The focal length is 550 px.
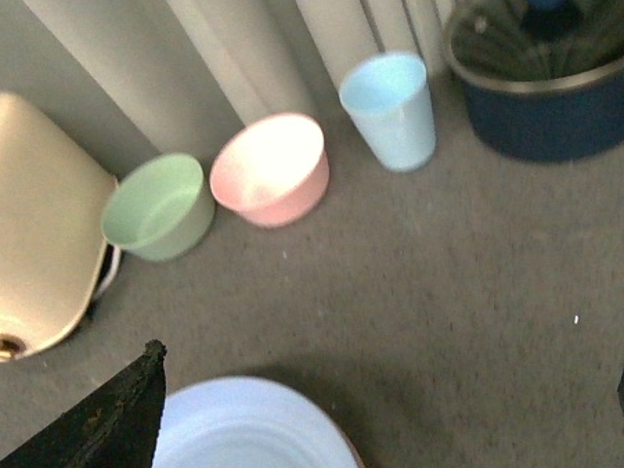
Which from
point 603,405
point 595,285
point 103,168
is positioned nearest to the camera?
point 603,405

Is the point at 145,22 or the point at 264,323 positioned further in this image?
the point at 145,22

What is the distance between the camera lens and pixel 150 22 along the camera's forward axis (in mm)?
541

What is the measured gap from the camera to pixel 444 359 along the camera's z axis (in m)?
0.370

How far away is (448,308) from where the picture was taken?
39.3 cm

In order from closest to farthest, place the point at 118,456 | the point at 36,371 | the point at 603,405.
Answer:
the point at 118,456, the point at 603,405, the point at 36,371

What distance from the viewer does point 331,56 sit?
550 millimetres

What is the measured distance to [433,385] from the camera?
36.1 centimetres

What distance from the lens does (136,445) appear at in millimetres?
88

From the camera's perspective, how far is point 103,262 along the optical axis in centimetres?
57.9

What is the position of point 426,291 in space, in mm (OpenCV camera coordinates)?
(86, 43, 410)

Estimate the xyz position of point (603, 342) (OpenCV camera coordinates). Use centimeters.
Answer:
(18.2, 6.8, 33.1)

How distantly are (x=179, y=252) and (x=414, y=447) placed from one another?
0.979 ft

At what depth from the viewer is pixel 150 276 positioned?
54.5 cm

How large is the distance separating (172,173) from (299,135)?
14.9cm

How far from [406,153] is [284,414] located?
0.794 ft

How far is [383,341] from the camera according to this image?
0.399m

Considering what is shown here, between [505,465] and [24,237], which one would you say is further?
[24,237]

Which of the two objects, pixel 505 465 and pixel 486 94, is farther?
pixel 486 94

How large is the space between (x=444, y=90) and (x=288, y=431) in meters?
0.352

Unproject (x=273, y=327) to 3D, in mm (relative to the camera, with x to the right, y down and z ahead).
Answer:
(-31, 76, 448)

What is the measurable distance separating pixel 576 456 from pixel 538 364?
0.192 feet

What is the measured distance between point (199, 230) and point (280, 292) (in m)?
0.120
